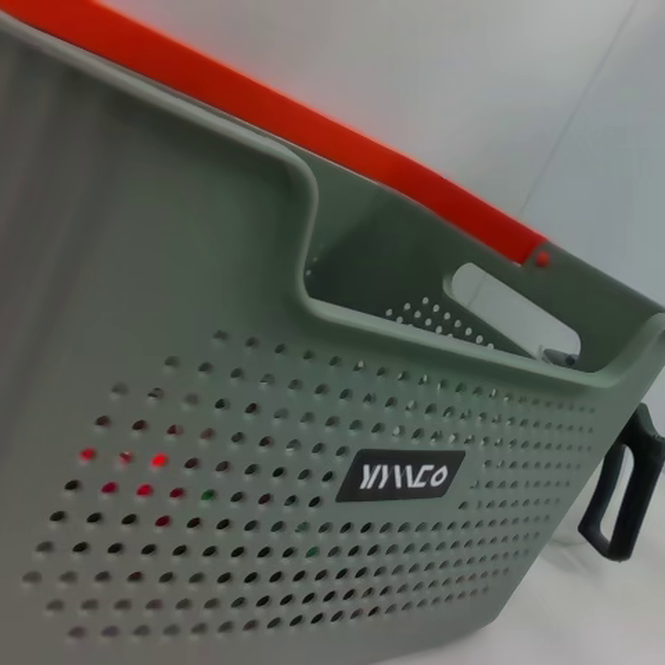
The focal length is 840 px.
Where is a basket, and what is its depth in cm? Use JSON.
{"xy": [256, 470], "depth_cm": 26.2}
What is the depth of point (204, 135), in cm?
19.5
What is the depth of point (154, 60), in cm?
43.2
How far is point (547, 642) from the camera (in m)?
0.476
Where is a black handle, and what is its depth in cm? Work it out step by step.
Location: (639, 437)
Edges: (600, 553), (650, 421)
Apparent size = √((650 - 600)² + (553 - 421)²) = 141 px
Actual size ≈ 9.8 cm
Depth = focal length · actual size / apparent size = 840 · 9.8 / 141 = 58.4 cm
